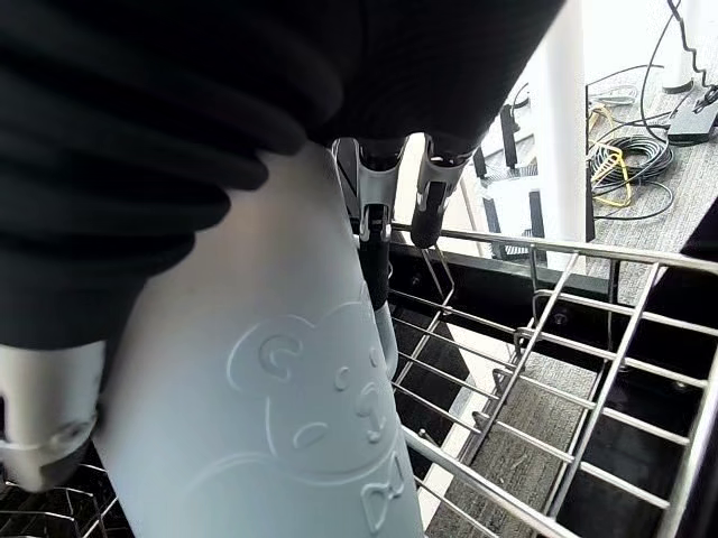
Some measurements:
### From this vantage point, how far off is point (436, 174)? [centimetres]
Point (436, 174) sits about 11.8 cm away.

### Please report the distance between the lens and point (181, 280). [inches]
The camera is 2.8 in from point (181, 280).

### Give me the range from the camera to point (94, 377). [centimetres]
Somewhere near 7.0 cm.

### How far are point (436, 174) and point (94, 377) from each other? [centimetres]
My estimate is 10.9 cm.

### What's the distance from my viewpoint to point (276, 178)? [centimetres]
Point (276, 178) sits about 7.4 cm away.

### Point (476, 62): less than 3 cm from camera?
No

